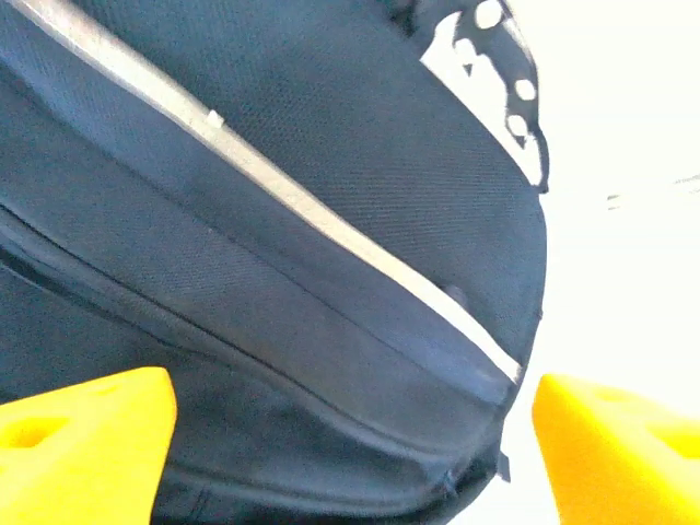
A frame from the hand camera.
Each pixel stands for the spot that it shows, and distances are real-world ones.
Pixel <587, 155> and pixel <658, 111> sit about 0.124 m from each other.
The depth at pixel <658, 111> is 0.555 m.
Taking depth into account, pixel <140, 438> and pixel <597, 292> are 0.671 m apart.
